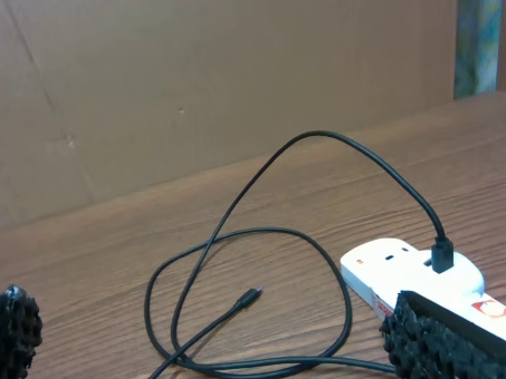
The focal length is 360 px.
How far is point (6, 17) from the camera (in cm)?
51.8
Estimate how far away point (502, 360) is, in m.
0.060
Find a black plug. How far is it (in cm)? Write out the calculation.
Pixel: (442, 249)
Opposite edges: (442, 237), (442, 271)
Size in pixels = 271 - 237 = 34 px
Physical size ~ 2.5 cm
Distance from the camera = focal length * physical size / size in pixels = 360 * 2.5 / 34 = 26.5 cm
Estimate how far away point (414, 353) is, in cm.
8.4
